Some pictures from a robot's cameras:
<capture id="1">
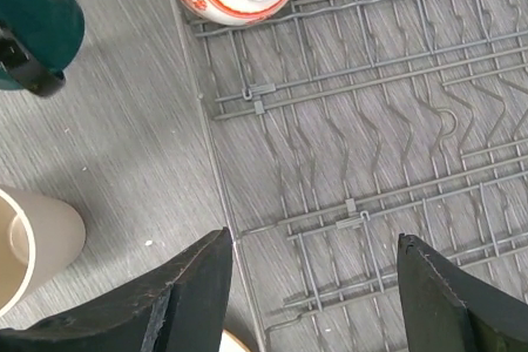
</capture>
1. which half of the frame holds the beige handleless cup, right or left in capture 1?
left
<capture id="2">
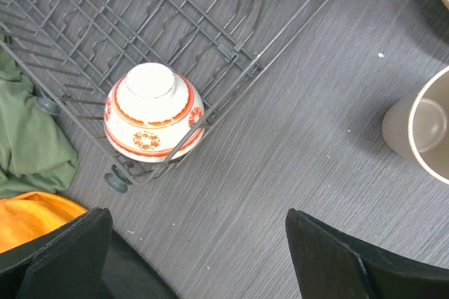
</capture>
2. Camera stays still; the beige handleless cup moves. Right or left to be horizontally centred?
left
